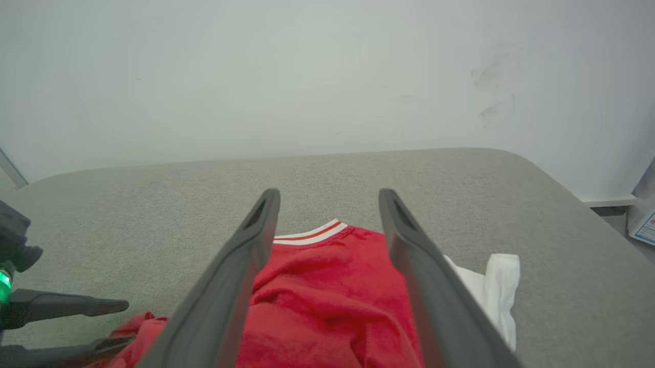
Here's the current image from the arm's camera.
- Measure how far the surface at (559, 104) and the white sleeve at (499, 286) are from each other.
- 597 mm.
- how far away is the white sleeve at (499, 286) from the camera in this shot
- 226 mm.
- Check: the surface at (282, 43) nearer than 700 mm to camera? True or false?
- True.
